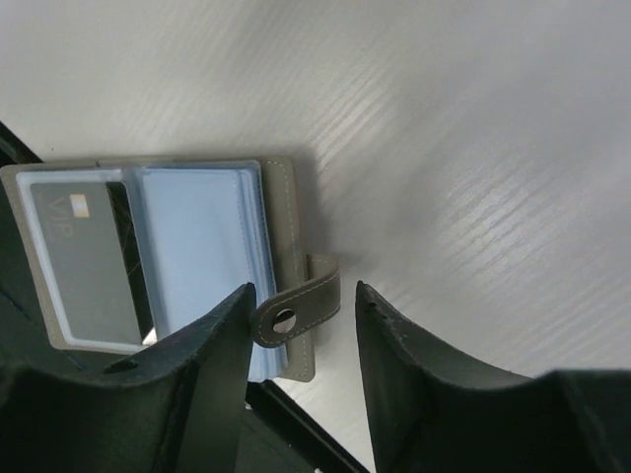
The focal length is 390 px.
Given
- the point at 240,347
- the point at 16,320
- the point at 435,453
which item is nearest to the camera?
the point at 435,453

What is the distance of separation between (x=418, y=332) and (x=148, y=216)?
0.439ft

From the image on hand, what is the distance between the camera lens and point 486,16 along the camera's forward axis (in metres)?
0.13

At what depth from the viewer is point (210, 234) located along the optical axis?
16.6cm

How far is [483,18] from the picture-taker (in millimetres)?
131

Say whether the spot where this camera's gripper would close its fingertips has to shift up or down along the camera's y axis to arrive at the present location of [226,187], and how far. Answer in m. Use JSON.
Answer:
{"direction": "up", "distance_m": 0.042}

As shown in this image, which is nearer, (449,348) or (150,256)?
(449,348)

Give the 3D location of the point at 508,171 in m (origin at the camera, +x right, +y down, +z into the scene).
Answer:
(0.072, -0.025, 0.143)

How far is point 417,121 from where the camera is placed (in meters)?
0.15

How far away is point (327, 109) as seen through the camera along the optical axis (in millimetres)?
153

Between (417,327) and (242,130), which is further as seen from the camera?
(242,130)

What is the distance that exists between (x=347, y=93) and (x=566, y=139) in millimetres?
81

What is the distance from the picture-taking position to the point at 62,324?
210 mm

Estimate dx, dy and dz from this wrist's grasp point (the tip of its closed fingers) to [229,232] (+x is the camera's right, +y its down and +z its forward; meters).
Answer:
(-0.033, -0.023, 0.014)

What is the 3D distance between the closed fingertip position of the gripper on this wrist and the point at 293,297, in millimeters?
21

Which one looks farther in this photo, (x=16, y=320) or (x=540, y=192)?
(x=16, y=320)

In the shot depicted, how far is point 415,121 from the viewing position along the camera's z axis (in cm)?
14.6

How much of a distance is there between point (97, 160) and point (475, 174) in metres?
0.17

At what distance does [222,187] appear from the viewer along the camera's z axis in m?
0.16

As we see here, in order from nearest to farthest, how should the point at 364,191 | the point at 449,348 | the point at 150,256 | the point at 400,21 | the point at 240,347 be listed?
the point at 449,348 → the point at 240,347 → the point at 400,21 → the point at 364,191 → the point at 150,256

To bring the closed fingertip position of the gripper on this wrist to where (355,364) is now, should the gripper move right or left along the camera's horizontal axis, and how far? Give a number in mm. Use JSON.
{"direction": "right", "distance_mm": 23}

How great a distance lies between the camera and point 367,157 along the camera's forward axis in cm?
15.4

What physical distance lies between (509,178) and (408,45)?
6.2cm

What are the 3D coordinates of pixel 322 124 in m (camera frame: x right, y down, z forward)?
(0.003, -0.046, 0.155)

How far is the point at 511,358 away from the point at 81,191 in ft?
0.68

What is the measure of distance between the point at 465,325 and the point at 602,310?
2.03 inches

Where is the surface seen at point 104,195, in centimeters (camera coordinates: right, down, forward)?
(-9.6, -2.0, 17.4)
